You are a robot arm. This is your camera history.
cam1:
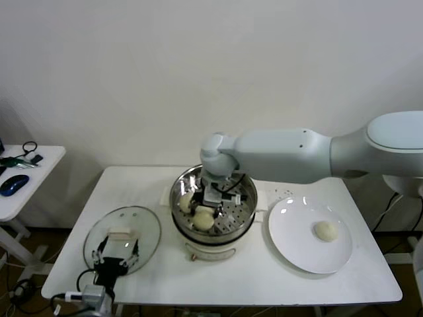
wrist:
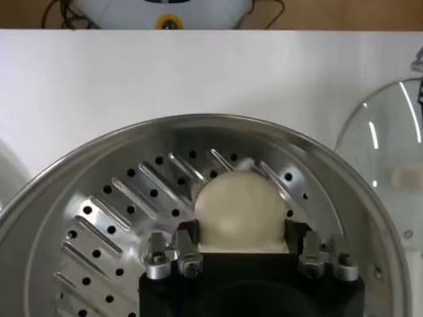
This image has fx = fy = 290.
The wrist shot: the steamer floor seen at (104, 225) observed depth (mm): 238
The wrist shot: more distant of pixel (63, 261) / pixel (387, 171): pixel (387, 171)
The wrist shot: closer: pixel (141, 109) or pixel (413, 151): pixel (141, 109)
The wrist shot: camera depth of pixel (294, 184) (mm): 254
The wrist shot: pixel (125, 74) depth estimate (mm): 380
